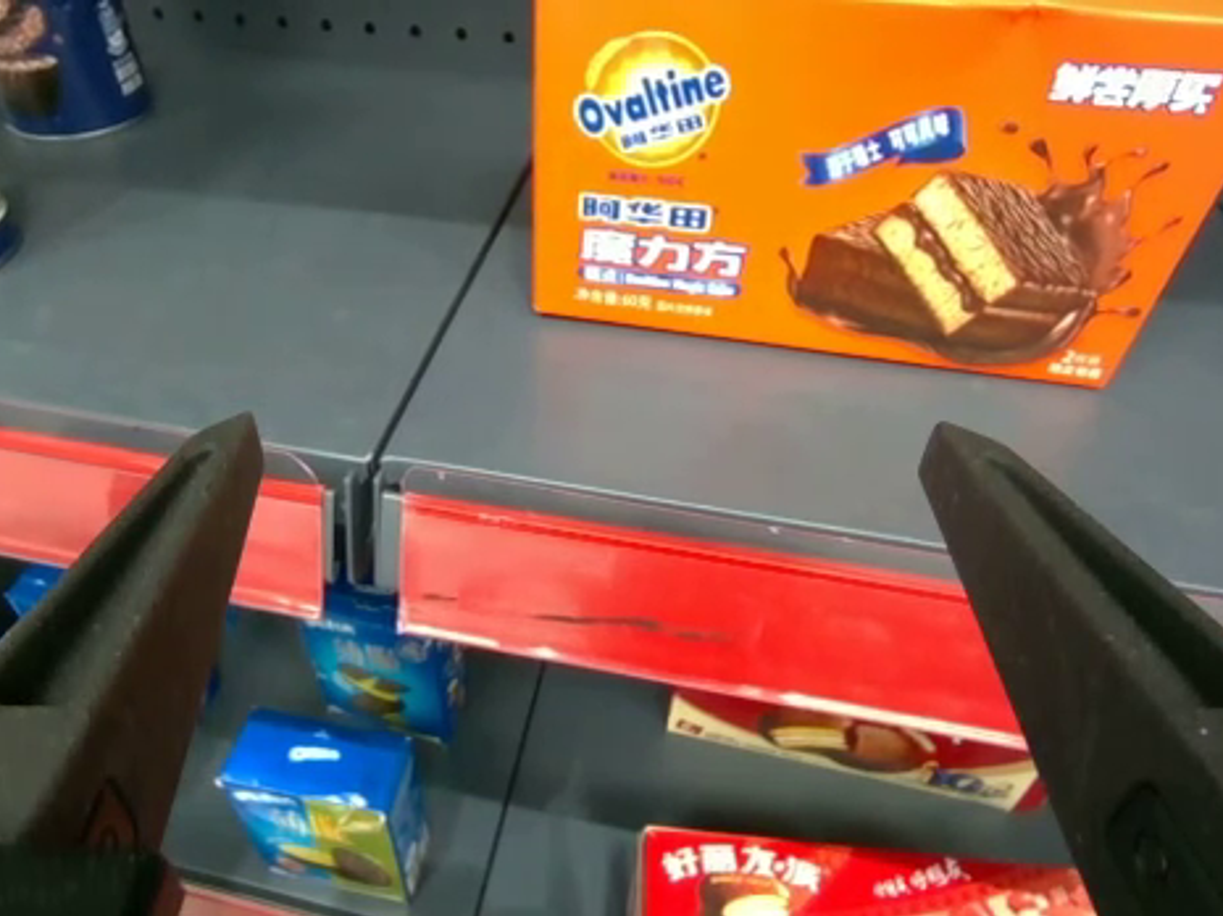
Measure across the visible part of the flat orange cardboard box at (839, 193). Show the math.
Physical size ≈ 18.7 cm
Opposite edges: (535, 193), (1219, 193)
Apparent size = 1219 − 535 = 684 px
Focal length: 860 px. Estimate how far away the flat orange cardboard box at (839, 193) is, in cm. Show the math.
Distance from the camera = focal length × physical size / apparent size = 860 × 18.7 / 684 = 23.5 cm
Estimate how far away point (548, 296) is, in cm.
29.4
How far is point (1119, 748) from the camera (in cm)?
8.1
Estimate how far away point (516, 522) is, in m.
0.234
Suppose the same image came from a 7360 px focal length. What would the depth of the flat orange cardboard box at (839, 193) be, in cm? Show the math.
Distance from the camera = focal length × physical size / apparent size = 7360 × 18.7 / 684 = 201.2 cm
